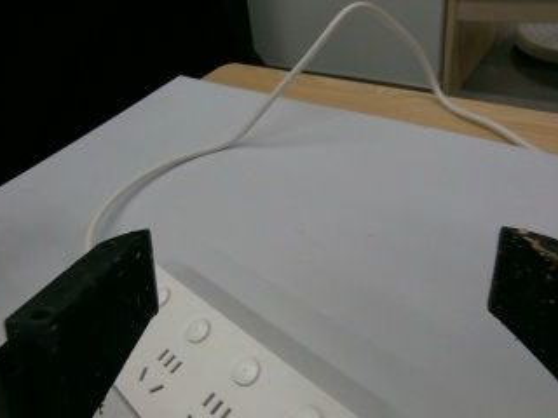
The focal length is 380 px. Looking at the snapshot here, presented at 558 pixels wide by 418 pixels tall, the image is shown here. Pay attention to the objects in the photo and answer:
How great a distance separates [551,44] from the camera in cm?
140.4

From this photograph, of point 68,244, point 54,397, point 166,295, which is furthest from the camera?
point 68,244

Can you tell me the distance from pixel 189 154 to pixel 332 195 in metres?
0.176

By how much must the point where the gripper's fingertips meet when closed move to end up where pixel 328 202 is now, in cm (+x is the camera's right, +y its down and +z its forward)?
(3.0, -1.2, 21.2)

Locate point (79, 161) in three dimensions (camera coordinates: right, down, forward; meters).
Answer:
(-0.246, -0.059, 0.473)

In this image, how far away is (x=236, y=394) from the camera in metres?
0.194

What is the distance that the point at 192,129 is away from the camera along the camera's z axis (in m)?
0.467

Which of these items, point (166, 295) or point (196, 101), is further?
point (196, 101)

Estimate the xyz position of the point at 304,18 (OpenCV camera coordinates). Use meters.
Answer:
(0.098, -0.736, 1.452)

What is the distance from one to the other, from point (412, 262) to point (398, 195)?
0.069 m

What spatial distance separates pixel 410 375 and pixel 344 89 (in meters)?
0.380

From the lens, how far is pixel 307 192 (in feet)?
1.114

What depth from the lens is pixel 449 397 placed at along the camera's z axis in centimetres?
19.7

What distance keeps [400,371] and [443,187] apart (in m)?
0.161

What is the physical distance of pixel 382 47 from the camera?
4.491 ft

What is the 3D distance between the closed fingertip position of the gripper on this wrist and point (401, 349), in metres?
0.145

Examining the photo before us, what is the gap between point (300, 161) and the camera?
374 millimetres

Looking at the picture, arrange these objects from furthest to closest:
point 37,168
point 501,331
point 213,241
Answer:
point 37,168, point 213,241, point 501,331

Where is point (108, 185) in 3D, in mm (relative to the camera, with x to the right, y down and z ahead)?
(-185, -26, 417)

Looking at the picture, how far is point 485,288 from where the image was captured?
0.236 meters

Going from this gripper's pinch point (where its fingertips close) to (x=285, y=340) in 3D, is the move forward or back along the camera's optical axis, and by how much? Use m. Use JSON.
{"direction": "forward", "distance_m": 0.129}

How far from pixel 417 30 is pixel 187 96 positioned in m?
1.050

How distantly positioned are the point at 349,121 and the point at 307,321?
0.241 metres

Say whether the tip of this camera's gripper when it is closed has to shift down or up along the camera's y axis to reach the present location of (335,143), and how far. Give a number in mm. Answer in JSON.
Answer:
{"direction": "up", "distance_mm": 73}

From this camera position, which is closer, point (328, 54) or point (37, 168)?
point (37, 168)

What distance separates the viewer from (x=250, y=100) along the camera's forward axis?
491mm

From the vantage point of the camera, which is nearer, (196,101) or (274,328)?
(274,328)
